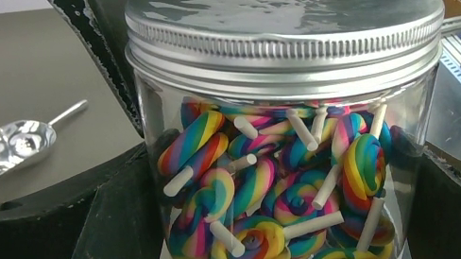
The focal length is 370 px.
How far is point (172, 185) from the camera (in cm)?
8.9
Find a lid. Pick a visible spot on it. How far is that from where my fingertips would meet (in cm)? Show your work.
Where the fingertips would meet: pixel (283, 137), depth ≈ 14.9 cm
Lid: pixel (281, 34), depth ≈ 6.5 cm
Ahead = object depth - fingertip depth = 6.5 - 14.9 = -8.4 cm
Right of the fingertips ≈ -0.1 cm
Down from the fingertips ≈ -2.9 cm
Distance = sqrt(ahead^2 + right^2 + down^2) = sqrt((-8.4)^2 + (-0.1)^2 + (-2.9)^2) = 8.9 cm
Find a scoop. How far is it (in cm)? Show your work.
Pixel: (22, 143)
Edges: (22, 120), (38, 161)
Apparent size = sqrt((38 - 22)^2 + (161 - 120)^2) = 44 px
Actual size ≈ 5.6 cm
Distance = focal length * actual size / apparent size = 370 * 5.6 / 44 = 47.1 cm
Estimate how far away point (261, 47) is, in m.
0.07
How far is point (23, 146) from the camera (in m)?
0.44
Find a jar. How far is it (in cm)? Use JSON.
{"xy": [286, 81], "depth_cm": 6.8}
